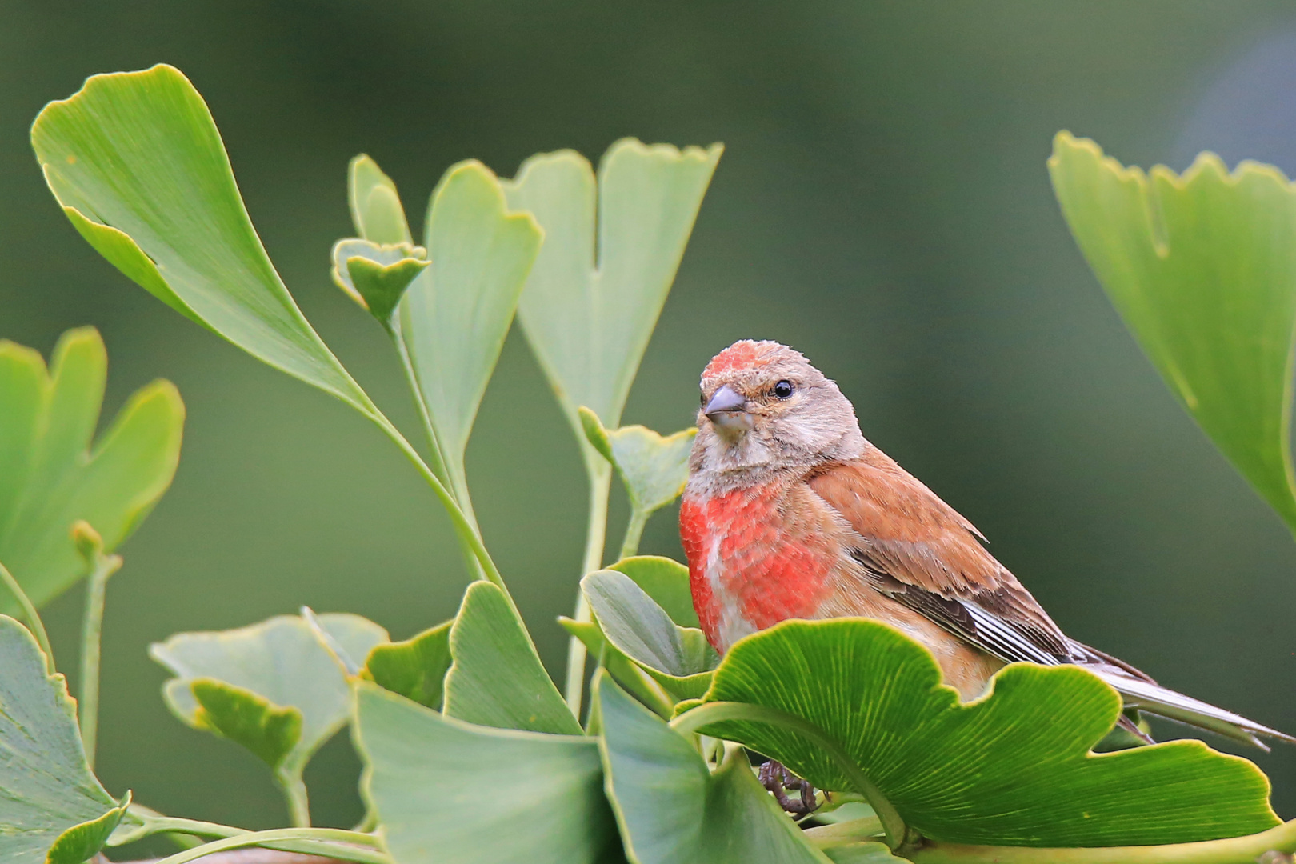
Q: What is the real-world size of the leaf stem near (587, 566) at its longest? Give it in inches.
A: 1.7
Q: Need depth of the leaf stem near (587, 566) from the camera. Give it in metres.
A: 0.287
